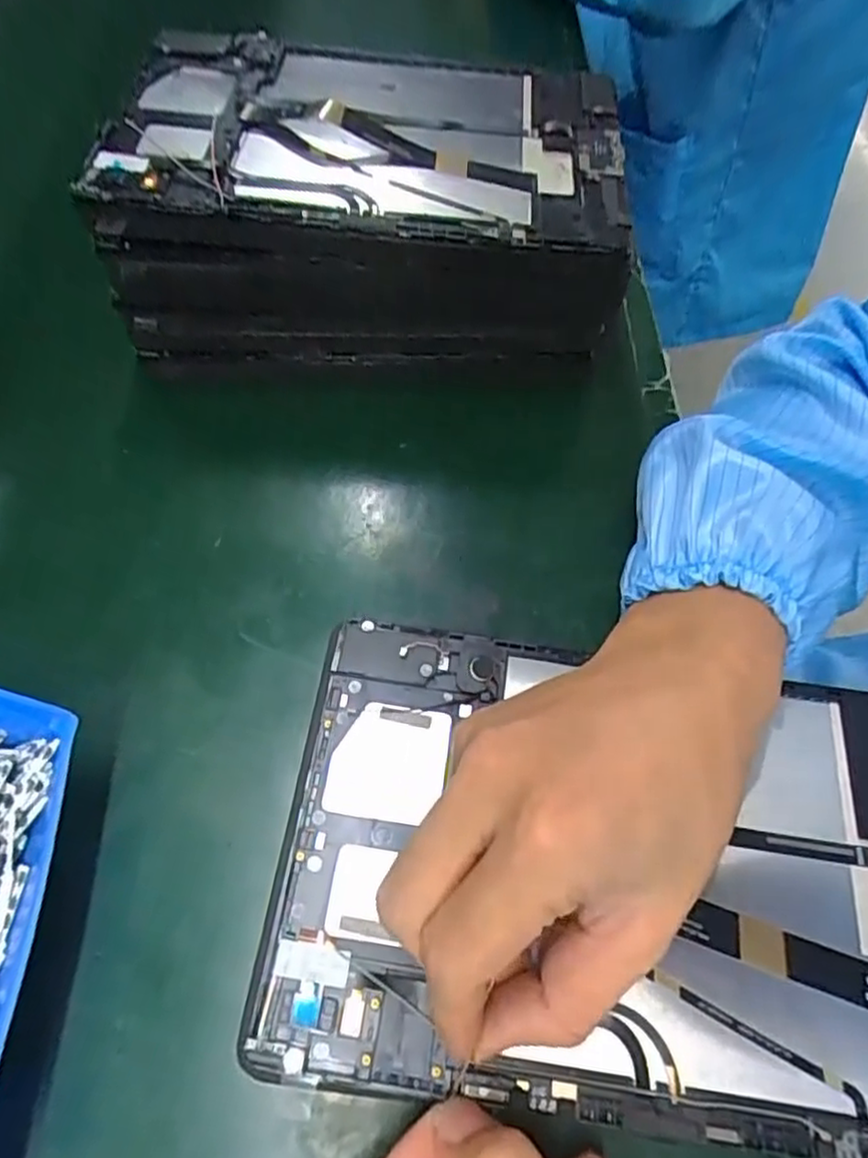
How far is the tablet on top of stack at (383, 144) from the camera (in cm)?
33.1
